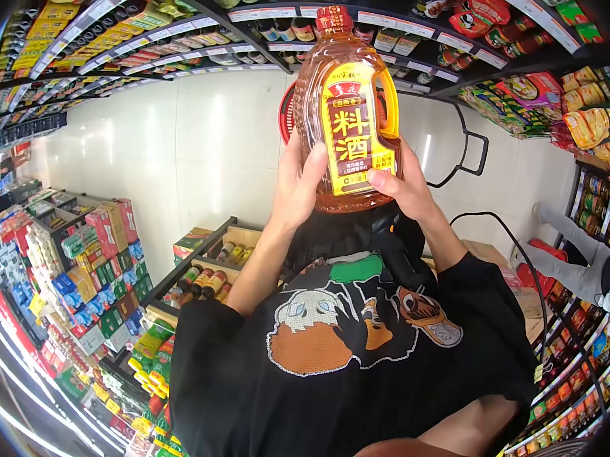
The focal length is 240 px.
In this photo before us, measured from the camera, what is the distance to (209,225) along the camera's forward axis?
1.552 m

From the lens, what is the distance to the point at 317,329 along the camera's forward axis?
0.766 ft

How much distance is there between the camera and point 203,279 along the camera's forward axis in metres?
0.953

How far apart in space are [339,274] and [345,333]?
0.092 m

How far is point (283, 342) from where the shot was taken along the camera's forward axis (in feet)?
0.736

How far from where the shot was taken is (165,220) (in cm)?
155.2

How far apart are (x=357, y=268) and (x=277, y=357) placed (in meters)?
0.158

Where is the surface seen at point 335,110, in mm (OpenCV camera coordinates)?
(28, -109, 196)

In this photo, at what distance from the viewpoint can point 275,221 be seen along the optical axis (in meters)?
0.296

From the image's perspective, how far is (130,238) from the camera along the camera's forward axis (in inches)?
61.84

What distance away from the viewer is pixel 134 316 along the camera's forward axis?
1624 mm

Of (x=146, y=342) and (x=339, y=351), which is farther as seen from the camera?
(x=146, y=342)

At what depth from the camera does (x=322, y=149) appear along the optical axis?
0.203 meters

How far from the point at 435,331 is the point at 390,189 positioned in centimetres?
17.3

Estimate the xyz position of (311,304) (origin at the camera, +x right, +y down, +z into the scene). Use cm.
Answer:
(0.8, 8.9, 26.4)

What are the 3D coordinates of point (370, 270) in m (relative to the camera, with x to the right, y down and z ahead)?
(0.087, 0.055, 0.297)

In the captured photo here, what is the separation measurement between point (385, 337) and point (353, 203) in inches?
6.32

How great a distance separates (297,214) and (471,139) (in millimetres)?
1267

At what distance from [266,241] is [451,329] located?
271 mm
